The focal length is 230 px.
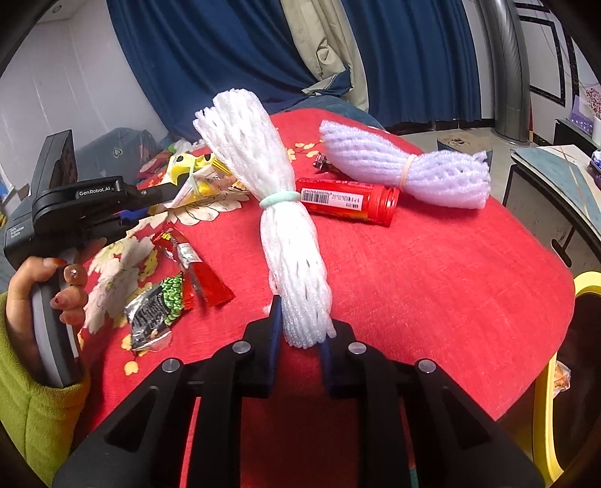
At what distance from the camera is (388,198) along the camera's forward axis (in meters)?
0.169

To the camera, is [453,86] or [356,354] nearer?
[356,354]

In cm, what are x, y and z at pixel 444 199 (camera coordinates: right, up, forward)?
(11.0, 3.5, 14.7)

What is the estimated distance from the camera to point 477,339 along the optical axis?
9.1 cm

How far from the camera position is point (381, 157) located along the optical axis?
0.545 feet

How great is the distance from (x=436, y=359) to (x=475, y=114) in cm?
232.1

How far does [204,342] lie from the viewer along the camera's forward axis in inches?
5.43

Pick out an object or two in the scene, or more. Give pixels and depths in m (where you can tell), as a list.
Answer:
- red floral blanket (432, 270): 0.131 m
- black-and-green snack wrapper (158, 312): 0.152 m
- red wrapper (195, 263): 0.162 m
- small dark wrapper scrap (321, 162)
- barcode (349, 201): 0.182 m

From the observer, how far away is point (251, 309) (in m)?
0.149

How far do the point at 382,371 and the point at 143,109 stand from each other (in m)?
2.098

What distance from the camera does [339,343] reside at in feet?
0.270

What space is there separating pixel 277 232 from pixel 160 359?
131 millimetres

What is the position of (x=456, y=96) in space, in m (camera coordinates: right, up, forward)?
(1.342, 1.281, 1.299)

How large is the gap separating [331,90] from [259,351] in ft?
5.101

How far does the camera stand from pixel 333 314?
0.434 feet

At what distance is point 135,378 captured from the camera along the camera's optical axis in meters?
0.123

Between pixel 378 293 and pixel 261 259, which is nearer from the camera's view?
pixel 378 293
